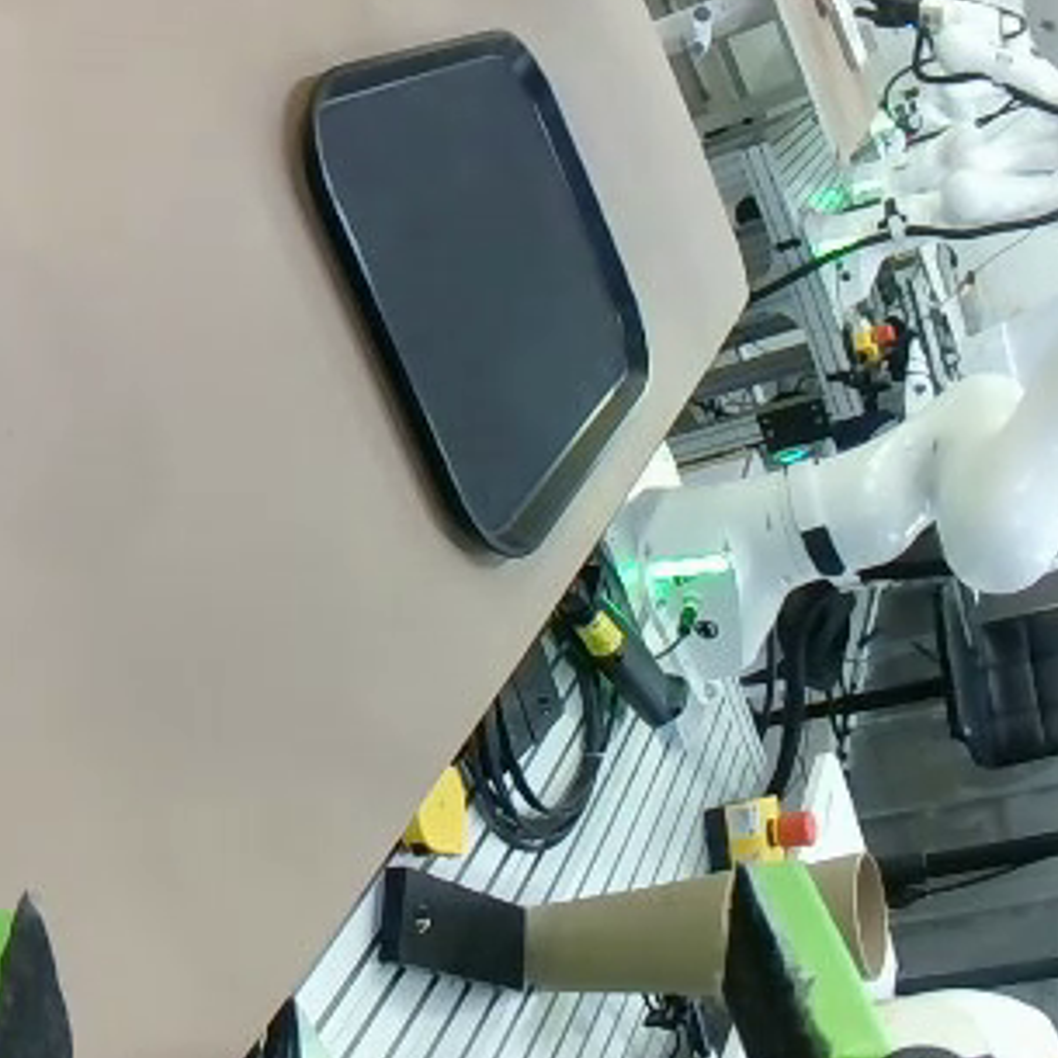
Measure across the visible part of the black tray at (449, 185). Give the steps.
True span ≈ 26.4 cm
Edge pixels: (395, 56), (579, 490)
Span in the image = sqrt((579 - 395)^2 + (490 - 56)^2) = 471 px
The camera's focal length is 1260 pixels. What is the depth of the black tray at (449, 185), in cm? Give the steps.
Depth = focal length * true span / span in the image = 1260 * 26.4 / 471 = 70.6 cm
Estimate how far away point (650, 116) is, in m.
1.08
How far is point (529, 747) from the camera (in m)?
0.90
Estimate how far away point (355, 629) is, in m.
0.52
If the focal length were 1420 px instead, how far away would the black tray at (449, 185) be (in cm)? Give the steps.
Depth = focal length * true span / span in the image = 1420 * 26.4 / 471 = 79.6 cm
